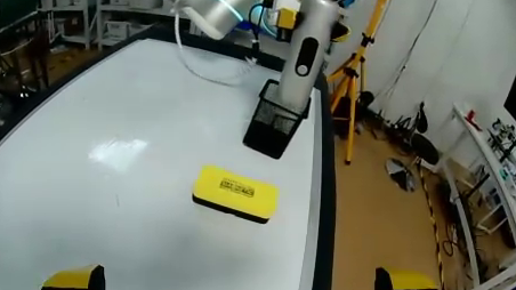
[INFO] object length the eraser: 108 mm
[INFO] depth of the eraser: 310 mm
